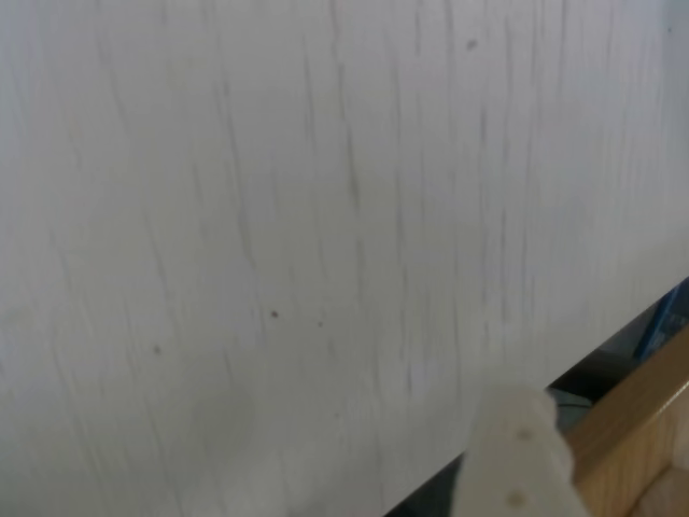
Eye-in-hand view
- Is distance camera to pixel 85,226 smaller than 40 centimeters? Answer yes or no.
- Yes.
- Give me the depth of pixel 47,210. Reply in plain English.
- Maybe 18.7 centimeters.
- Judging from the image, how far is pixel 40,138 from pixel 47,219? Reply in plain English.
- Roughly 2.2 centimeters.
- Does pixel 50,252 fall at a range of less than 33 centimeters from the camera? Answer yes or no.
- Yes.
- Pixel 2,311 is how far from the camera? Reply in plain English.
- The camera is 18.8 centimeters from pixel 2,311.
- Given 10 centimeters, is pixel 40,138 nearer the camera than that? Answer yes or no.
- No.
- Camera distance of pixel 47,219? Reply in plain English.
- The camera is 18.8 centimeters from pixel 47,219.
